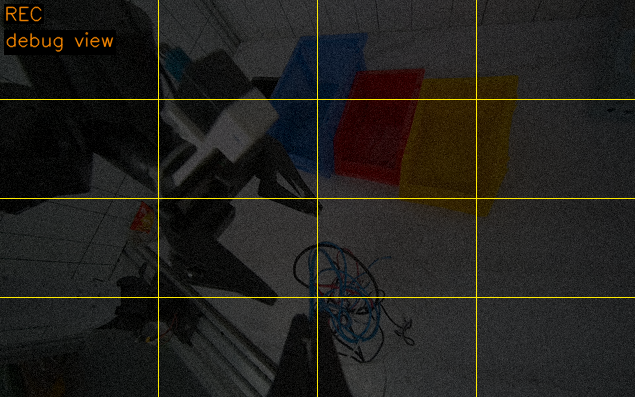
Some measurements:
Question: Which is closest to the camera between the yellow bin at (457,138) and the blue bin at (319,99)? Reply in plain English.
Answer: Looks like the yellow bin.

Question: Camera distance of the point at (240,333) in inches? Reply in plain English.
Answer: Somewhere near 18 inches.

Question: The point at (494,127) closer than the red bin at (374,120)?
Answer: yes

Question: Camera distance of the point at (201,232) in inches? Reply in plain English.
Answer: Approximately 6 inches.

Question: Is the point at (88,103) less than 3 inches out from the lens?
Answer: no

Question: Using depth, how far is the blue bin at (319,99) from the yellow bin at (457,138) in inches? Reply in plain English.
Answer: About 12 inches.

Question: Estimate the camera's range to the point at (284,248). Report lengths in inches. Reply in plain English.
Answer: Its depth is about 18 inches.

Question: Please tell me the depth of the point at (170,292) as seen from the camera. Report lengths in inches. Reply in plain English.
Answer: Maybe 21 inches.

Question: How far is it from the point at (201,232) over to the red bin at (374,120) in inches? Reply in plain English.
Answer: ~16 inches

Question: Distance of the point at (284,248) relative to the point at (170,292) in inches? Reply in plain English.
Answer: It comes to 12 inches.

